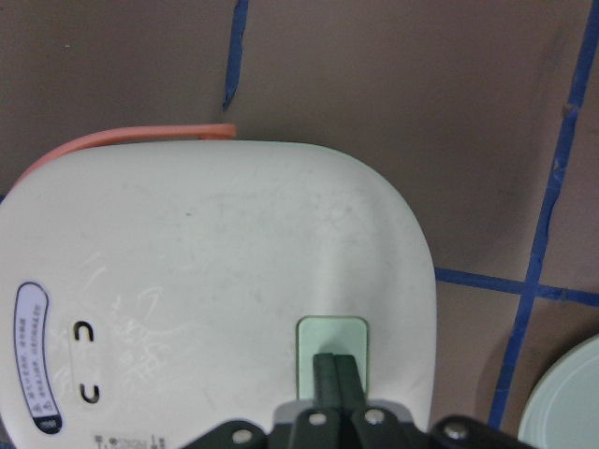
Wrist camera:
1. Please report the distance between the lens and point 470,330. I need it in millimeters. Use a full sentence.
Along the camera's viewing axis, point 470,330 is 335 mm out.
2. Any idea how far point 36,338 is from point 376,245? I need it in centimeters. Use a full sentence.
Point 376,245 lies at a distance from point 36,338 of about 13.2 cm.
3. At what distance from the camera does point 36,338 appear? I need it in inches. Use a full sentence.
The z-distance from the camera to point 36,338 is 6.4 in.
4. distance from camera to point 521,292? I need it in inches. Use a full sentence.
Point 521,292 sits 12.8 in from the camera.
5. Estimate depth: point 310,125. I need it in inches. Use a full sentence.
Relative to the camera, point 310,125 sits at a depth of 12.7 in.
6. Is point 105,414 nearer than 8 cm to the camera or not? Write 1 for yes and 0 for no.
0
